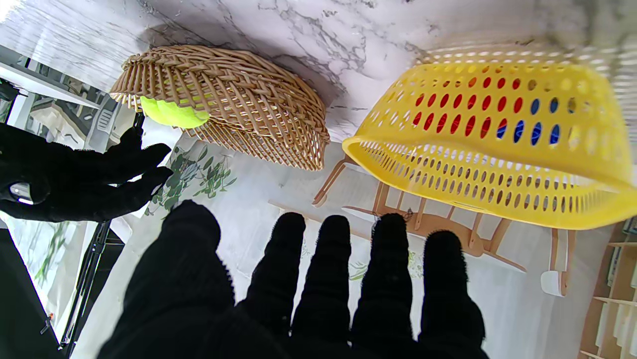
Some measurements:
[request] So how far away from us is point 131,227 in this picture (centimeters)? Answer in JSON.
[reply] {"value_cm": 120.6}
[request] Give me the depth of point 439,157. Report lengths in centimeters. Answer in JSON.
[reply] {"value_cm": 27.3}
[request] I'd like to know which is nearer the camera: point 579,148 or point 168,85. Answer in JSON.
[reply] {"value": "point 579,148"}
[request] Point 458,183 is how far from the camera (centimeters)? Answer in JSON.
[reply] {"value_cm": 26.8}
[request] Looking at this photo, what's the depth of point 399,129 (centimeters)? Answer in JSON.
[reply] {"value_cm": 15.4}
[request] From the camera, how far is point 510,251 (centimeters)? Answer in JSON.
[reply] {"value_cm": 58.7}
